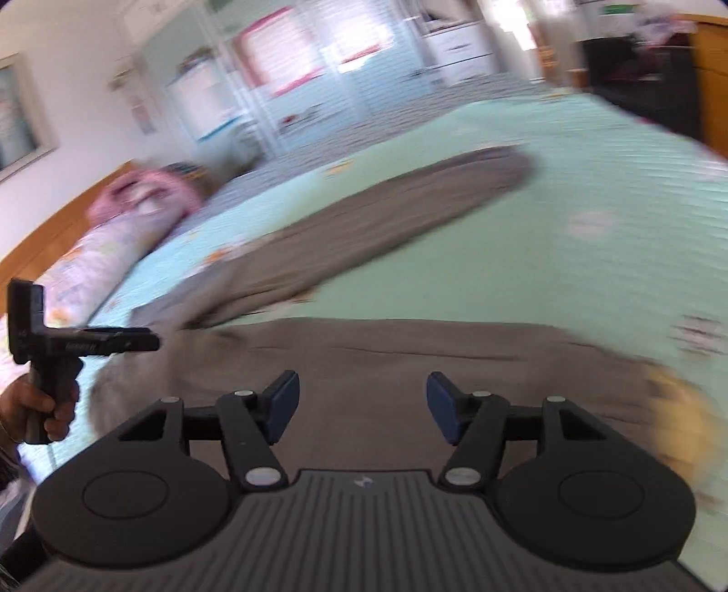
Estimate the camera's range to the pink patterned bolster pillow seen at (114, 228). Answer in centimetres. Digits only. 112.3
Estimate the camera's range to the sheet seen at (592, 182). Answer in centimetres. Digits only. 32.5
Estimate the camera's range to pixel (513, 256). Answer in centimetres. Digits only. 29.8
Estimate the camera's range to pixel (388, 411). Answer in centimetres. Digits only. 22.6
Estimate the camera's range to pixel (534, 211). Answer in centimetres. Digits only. 33.6
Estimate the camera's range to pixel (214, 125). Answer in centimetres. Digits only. 235.5
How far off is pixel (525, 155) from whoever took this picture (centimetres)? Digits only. 44.6
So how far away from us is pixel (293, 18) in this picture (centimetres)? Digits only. 177.5
